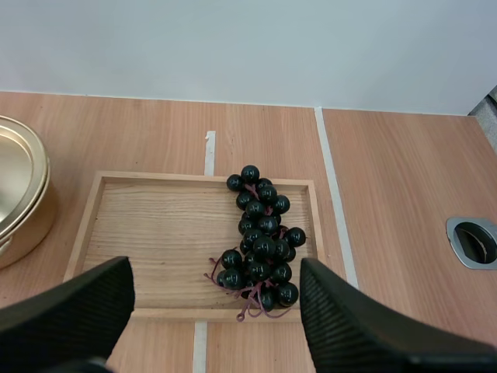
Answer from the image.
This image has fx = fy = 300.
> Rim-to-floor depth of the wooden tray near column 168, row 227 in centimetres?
1.6
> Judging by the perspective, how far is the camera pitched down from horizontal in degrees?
58
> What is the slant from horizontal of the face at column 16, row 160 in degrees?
9
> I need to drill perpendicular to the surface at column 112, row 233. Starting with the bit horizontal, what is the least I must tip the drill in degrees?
90
